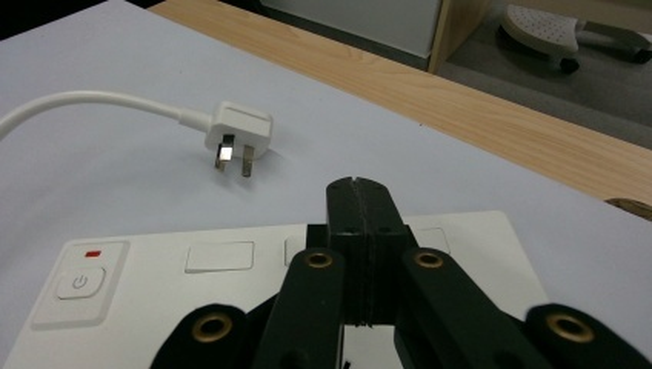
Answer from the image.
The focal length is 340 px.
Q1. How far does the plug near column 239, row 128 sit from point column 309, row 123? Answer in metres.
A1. ~0.069 metres.

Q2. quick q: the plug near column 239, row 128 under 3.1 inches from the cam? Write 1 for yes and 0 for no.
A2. 0

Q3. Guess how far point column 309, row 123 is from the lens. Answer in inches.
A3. ~9.7 inches.

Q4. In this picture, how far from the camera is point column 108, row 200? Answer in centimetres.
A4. ~20.5 centimetres.

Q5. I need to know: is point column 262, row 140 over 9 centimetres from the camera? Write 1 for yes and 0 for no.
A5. 1

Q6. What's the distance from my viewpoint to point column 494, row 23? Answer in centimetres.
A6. ~167.0 centimetres.

